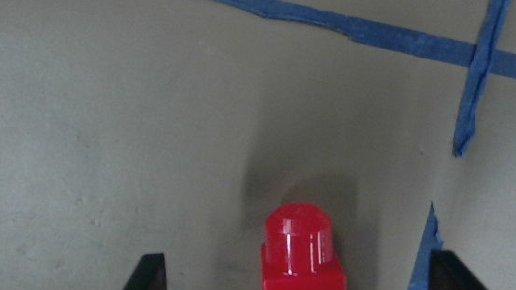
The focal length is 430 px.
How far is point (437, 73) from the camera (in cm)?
17.9
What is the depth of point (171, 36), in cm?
17.3
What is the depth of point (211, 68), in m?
0.176
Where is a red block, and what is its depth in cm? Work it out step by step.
Location: (303, 273)
Edge pixels: (262, 267), (341, 265)
Size in the image = √((341 - 262)² + (267 - 265)²) = 79 px
Physical size ≈ 3.0 cm
Depth = focal length · physical size / size in the image = 430 · 3.0 / 79 = 16.3 cm
